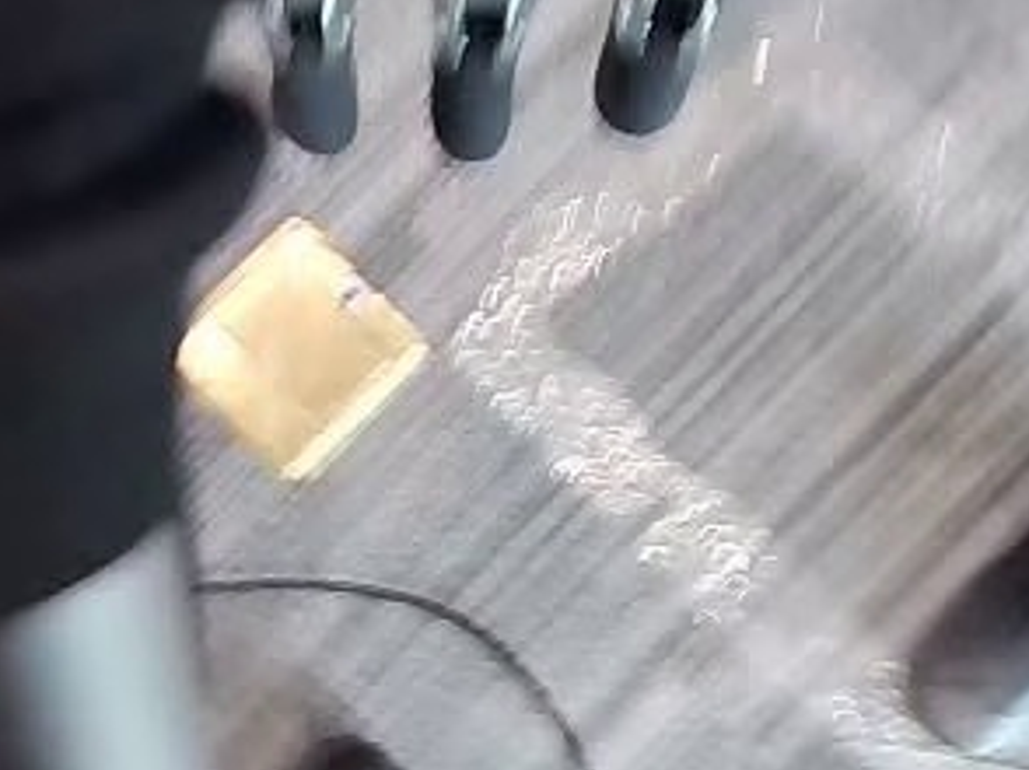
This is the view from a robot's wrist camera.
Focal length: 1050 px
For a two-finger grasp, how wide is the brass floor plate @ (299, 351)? Around 11.4cm
